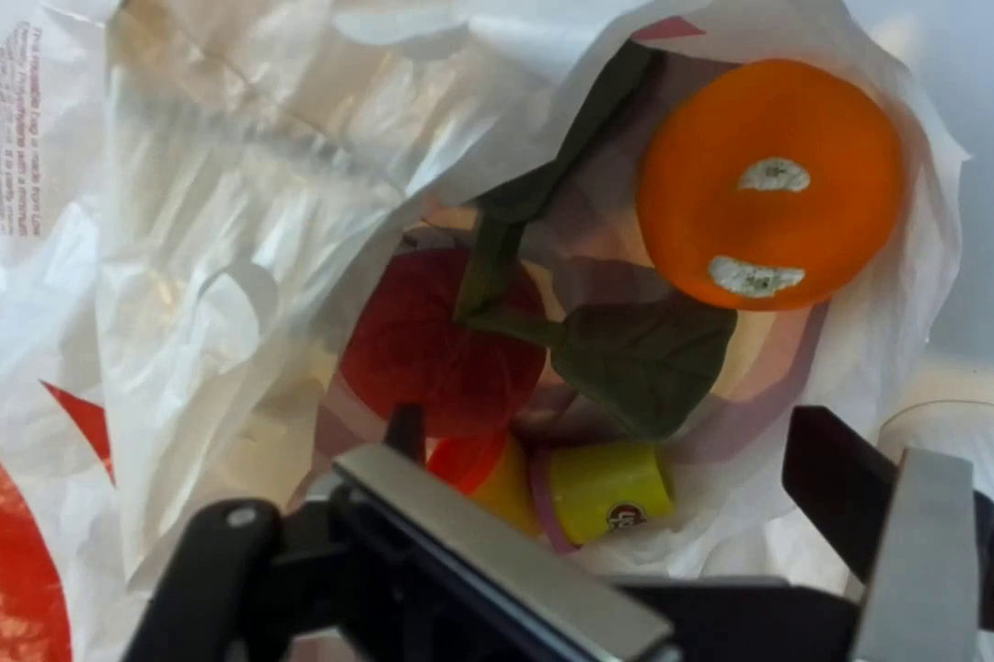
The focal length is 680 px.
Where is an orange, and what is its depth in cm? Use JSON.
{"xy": [771, 184], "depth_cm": 18.8}
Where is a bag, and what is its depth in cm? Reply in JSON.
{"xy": [0, 275], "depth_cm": 24.9}
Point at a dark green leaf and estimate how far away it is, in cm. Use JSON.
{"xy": [647, 359], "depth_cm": 25.5}
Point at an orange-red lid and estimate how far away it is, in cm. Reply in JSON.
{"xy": [478, 470], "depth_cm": 30.4}
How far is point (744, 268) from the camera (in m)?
0.198
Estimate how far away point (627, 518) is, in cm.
30.7
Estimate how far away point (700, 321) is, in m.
0.254
